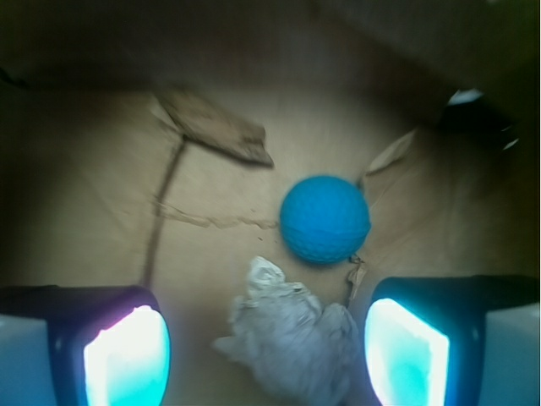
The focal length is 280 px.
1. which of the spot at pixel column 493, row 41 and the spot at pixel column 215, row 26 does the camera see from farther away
The spot at pixel column 215, row 26, by depth.
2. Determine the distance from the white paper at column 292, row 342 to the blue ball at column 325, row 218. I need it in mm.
Just about 48 mm.
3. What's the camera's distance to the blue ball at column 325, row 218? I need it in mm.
I'd estimate 109 mm.
